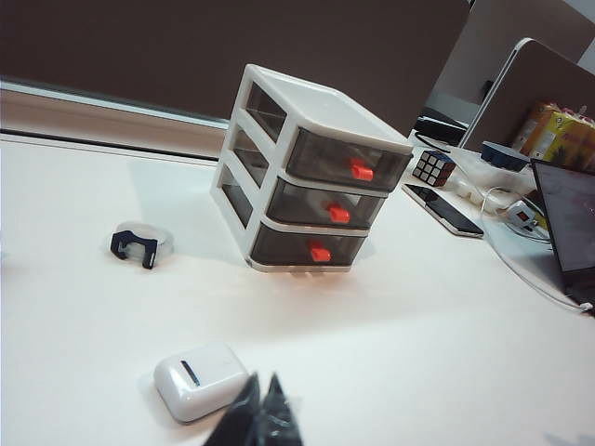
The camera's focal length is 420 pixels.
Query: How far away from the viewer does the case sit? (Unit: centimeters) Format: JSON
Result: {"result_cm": 25.9}
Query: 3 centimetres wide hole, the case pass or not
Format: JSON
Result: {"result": false}
